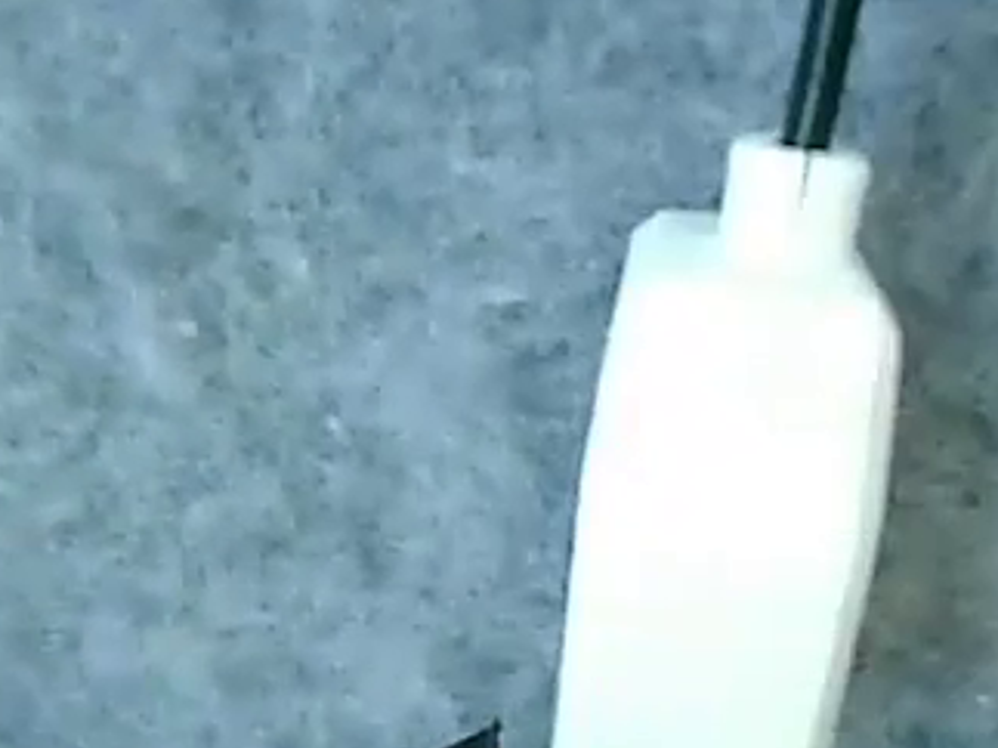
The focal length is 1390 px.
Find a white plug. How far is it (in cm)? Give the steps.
Location: (718, 554)
Edges: (607, 346), (901, 385)
Size in pixels = √((901 - 607)² + (385 - 346)²) = 297 px
True size ≈ 2.1 cm
Depth = focal length · true size / size in pixels = 1390 · 2.1 / 297 = 9.8 cm
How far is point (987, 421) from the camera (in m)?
0.121
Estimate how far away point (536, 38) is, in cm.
11.1
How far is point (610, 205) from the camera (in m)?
0.116
